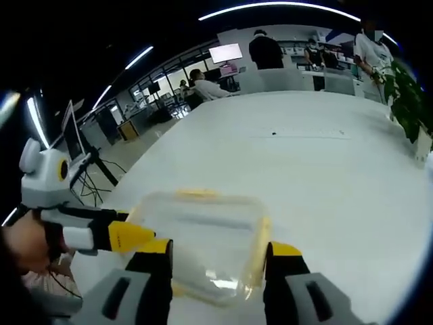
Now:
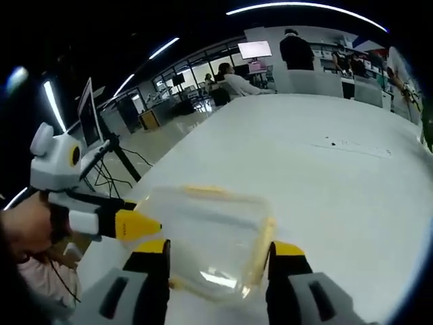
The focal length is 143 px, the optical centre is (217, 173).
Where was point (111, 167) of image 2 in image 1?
[95, 179]
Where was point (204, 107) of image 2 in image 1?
[181, 114]
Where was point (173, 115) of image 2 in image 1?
[151, 123]
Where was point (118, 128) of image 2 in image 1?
[98, 141]
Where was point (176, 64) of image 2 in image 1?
[152, 72]
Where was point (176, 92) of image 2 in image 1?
[152, 100]
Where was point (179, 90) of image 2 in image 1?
[155, 98]
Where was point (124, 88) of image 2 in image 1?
[103, 100]
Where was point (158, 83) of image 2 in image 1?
[135, 93]
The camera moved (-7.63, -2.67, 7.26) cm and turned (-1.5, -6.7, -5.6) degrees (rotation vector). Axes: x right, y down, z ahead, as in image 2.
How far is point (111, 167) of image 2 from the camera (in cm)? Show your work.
Same point in image 1: (95, 179)
Lens distortion: too large to triangulate
Depth by eye: about 262.4 cm
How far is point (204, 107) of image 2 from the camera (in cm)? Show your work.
Same point in image 1: (181, 114)
Lens distortion: too large to triangulate
Depth by eye: about 399.0 cm
